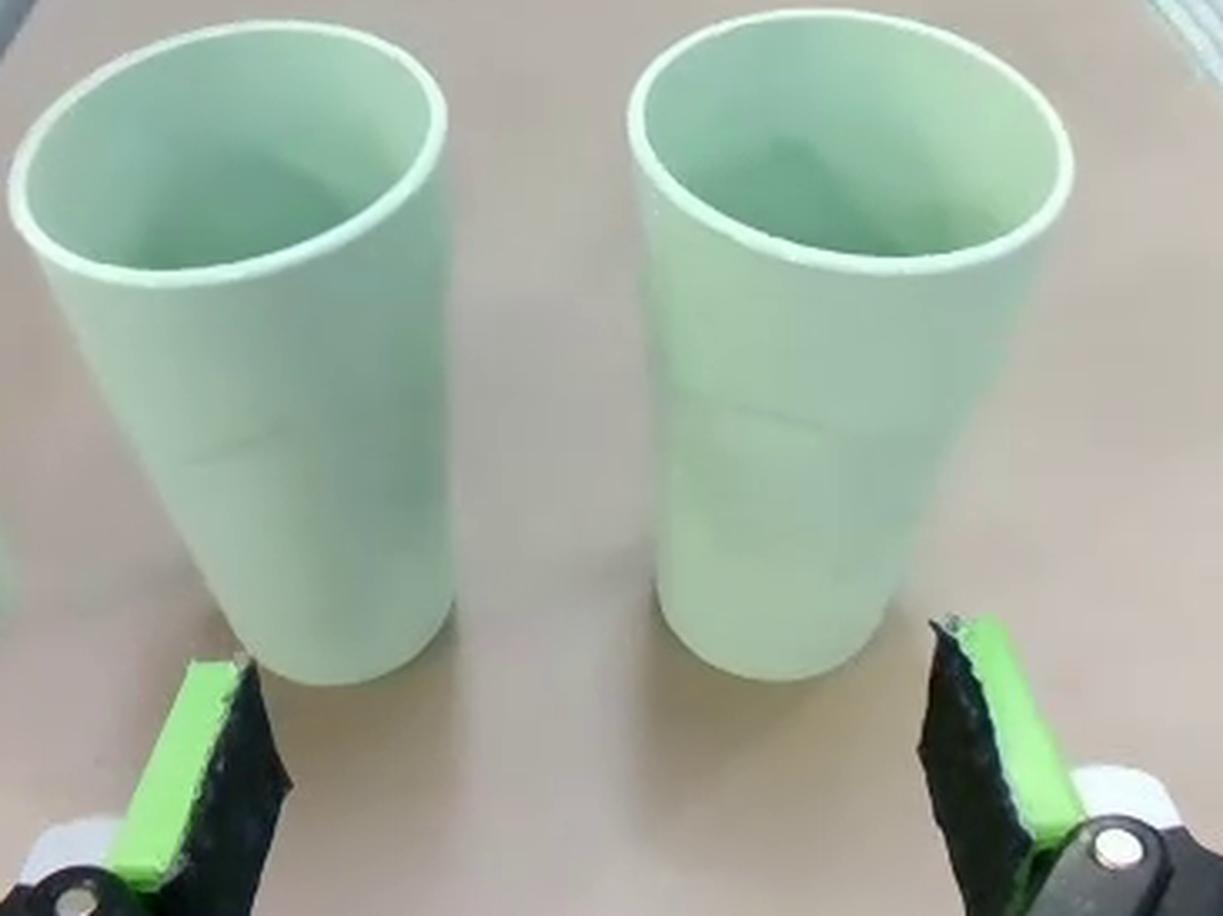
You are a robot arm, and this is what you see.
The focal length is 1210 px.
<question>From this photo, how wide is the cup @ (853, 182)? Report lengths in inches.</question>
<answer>about 2.9 in</answer>
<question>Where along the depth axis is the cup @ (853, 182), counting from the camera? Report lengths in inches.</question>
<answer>about 11.1 in</answer>
